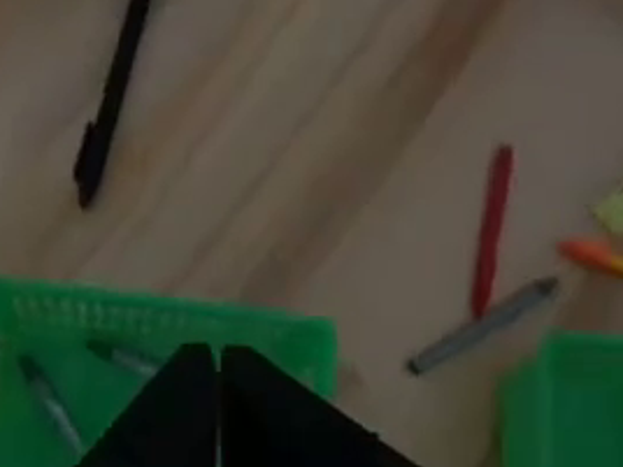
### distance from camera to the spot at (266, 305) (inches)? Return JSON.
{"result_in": 14.3}

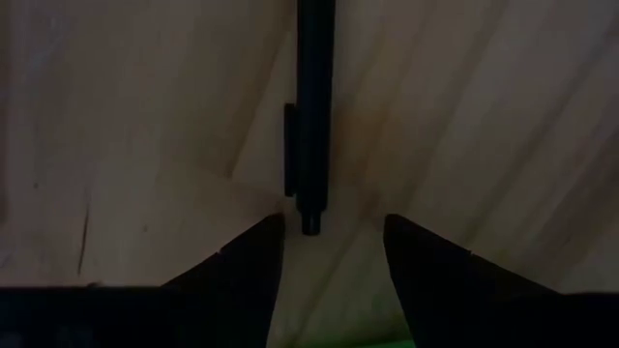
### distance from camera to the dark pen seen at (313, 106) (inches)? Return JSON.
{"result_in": 3.4}

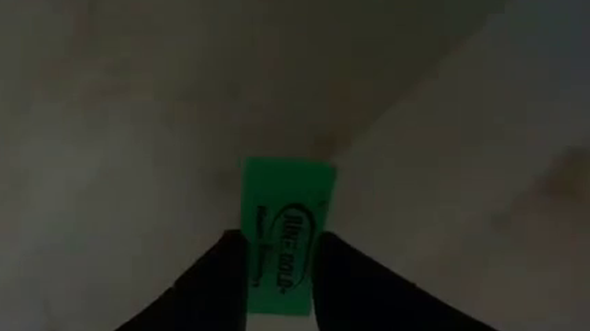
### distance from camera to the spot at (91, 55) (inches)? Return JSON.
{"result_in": 4.2}

